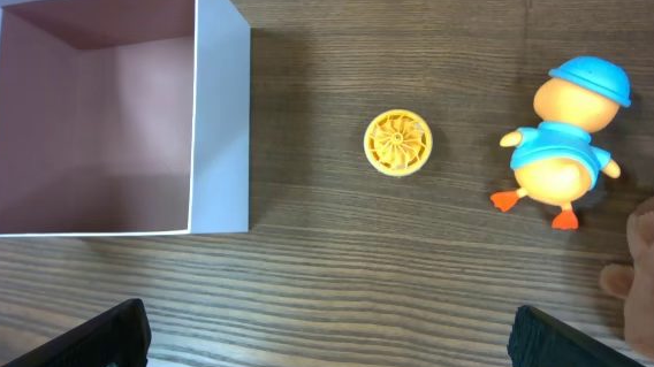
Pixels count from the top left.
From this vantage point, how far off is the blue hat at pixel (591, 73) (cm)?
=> 24.2 cm
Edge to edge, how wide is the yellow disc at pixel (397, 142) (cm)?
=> 5.1 cm
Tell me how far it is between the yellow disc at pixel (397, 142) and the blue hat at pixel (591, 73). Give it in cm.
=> 13.4 cm
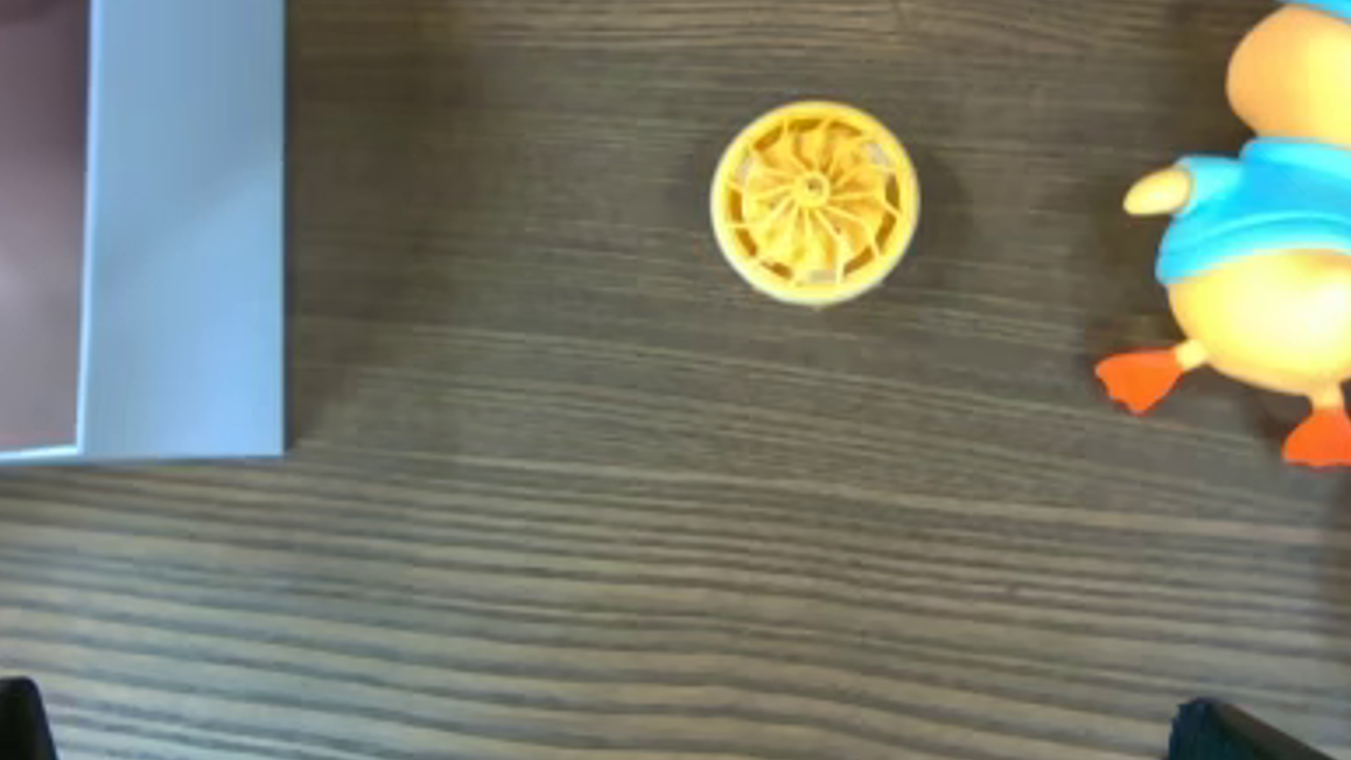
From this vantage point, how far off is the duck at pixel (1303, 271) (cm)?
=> 24.1 cm
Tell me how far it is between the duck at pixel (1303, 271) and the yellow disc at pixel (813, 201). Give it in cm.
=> 10.9 cm
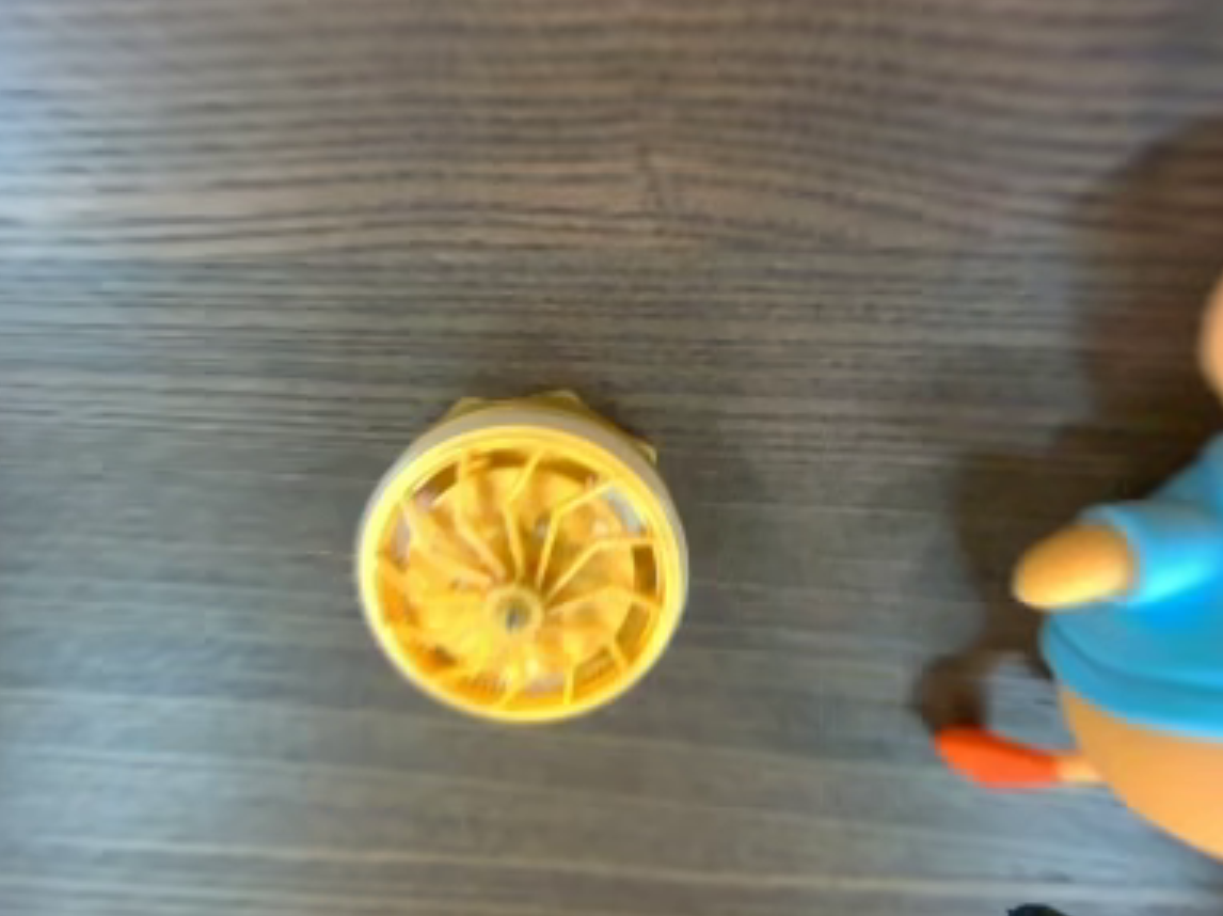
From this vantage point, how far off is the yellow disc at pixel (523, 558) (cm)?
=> 15.7 cm
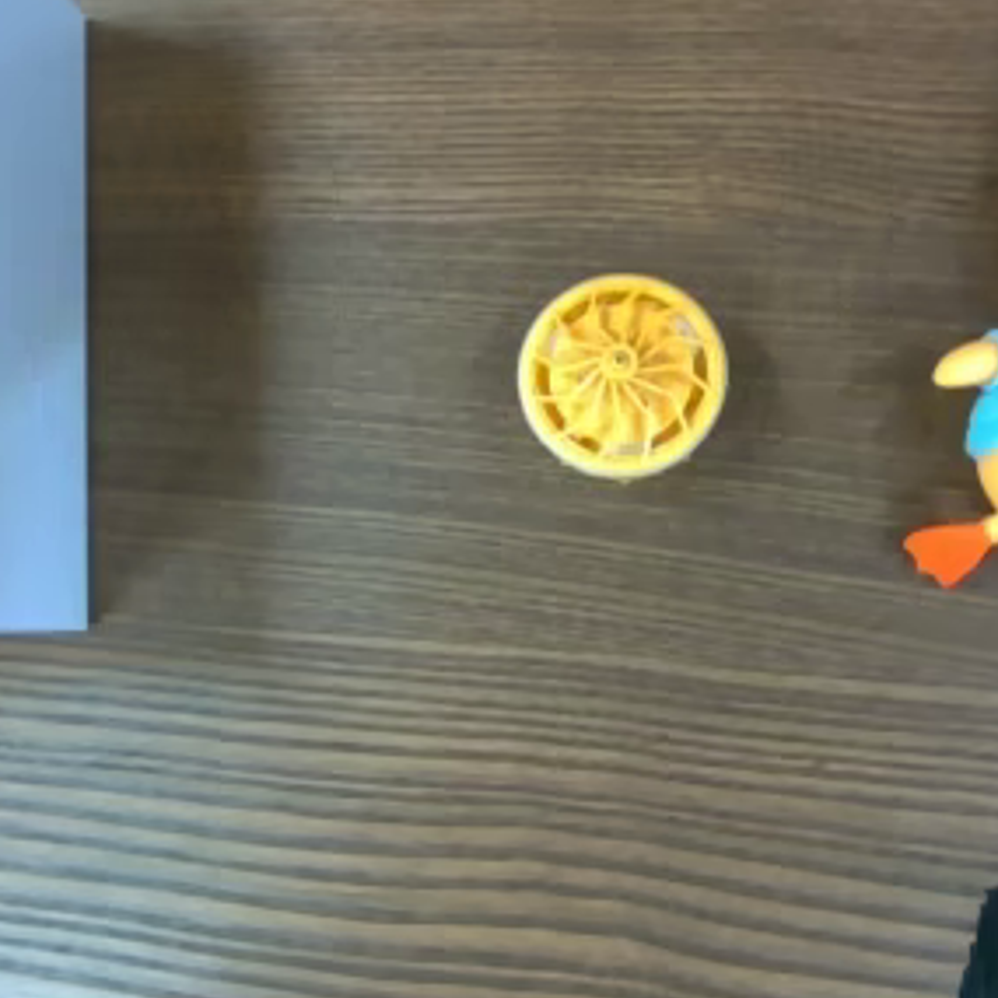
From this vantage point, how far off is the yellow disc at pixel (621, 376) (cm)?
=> 28.2 cm
